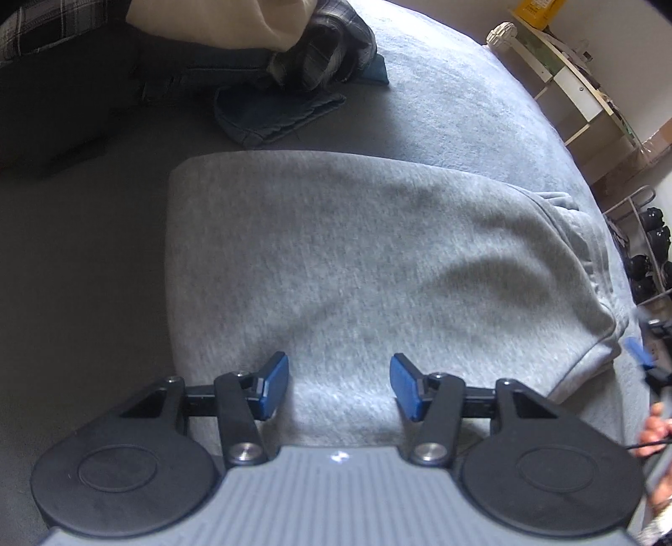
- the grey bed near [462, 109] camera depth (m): 0.39
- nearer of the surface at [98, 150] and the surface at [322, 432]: surface at [322, 432]
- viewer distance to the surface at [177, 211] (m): 0.16
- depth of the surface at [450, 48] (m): 0.52
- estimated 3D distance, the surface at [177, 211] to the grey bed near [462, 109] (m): 0.42
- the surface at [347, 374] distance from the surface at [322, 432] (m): 0.03
